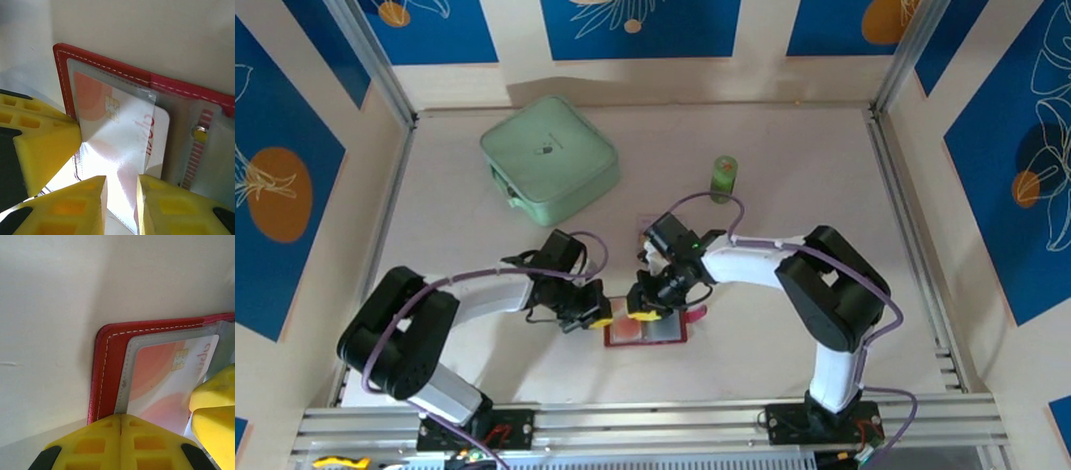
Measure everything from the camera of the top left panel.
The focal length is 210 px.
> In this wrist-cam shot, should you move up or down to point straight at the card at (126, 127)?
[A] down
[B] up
[B]
